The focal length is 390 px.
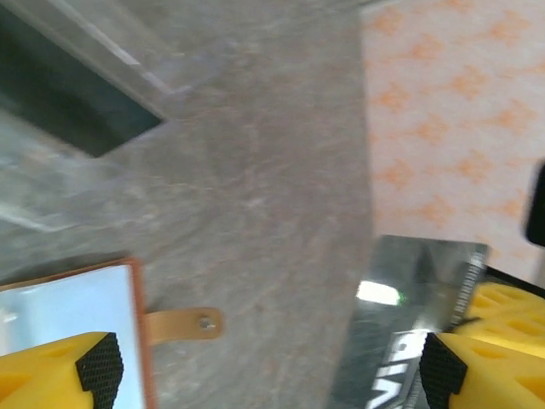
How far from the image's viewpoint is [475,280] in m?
0.121

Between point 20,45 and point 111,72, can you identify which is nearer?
point 20,45

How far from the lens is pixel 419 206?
0.686 metres

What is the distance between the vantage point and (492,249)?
24.60 inches

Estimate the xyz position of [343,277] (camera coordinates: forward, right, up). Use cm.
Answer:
(55.0, 10.0, -10.3)

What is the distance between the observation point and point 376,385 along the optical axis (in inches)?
4.29

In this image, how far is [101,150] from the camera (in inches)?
7.67

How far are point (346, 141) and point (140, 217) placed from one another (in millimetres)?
399

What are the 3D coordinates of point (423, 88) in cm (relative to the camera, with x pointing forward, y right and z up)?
(68.7, 26.6, 20.5)

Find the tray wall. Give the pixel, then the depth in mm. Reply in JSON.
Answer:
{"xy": [43, 176], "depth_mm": 207}

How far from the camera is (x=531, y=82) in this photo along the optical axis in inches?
23.66

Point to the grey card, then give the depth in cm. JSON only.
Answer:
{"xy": [403, 324], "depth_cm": 10.8}

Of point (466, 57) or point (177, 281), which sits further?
point (466, 57)

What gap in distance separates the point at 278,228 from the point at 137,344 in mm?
200

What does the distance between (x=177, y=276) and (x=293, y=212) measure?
18.5 centimetres

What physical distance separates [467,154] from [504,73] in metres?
0.136

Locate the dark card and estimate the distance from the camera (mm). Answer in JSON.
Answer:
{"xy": [43, 88], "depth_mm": 158}

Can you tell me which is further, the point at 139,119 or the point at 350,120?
the point at 350,120

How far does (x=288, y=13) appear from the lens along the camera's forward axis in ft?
1.503

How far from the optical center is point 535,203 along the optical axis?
7.43 inches
